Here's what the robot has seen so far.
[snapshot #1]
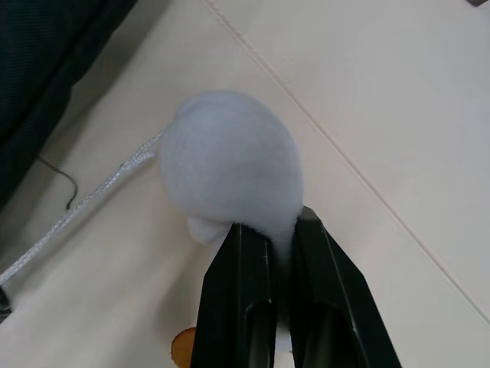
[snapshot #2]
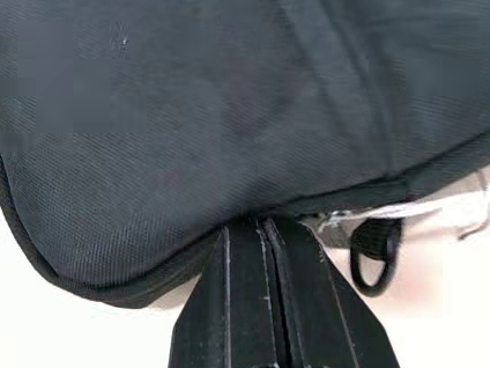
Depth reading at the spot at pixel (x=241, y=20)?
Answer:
Looking through the camera, the spot at pixel (x=241, y=20) is about 10.6cm away.
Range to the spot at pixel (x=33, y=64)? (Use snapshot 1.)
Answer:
The z-distance from the camera to the spot at pixel (x=33, y=64) is 9.0cm.
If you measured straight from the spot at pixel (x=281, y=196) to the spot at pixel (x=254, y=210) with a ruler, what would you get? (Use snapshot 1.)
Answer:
From the spot at pixel (x=281, y=196) to the spot at pixel (x=254, y=210) it is 0.8cm.
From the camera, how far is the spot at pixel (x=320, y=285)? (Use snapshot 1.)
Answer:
From where the picture was taken, the spot at pixel (x=320, y=285) is about 6.2cm away.
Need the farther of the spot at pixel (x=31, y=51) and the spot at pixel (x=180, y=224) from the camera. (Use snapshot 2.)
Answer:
For the spot at pixel (x=31, y=51) versus the spot at pixel (x=180, y=224), the deeper object is the spot at pixel (x=31, y=51).
